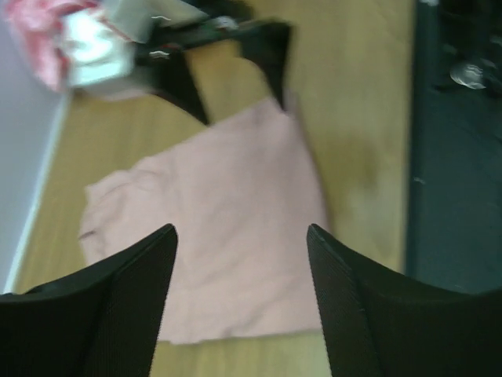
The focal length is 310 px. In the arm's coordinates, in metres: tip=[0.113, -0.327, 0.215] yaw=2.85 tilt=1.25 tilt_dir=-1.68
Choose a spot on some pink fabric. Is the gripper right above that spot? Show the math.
Pink fabric: pixel (238, 188)
Spot straight below the gripper: (342, 264)
Gap right in the picture ≈ -0.126 m
Gap up in the picture ≈ 0.103 m
Picture right, in the arm's axes = (cos(yaw), sin(yaw)) = (cos(2.85), sin(2.85)) = (-0.958, 0.287)
Picture up, in the arm's axes = (-sin(yaw), cos(yaw)) = (-0.287, -0.958)
Move = gap right × picture right + gap up × picture up = -0.126 × (-0.958, 0.287) + 0.103 × (-0.287, -0.958) = (0.091, -0.135) m
Goal = tip + move = (0.113, -0.327) + (0.091, -0.135) = (0.204, -0.462) m
Length of the move = √(0.091² + (-0.135)²) = 0.163 m
Lined up (within 0.02 m)? 0.163 ≥ 0.02, so no
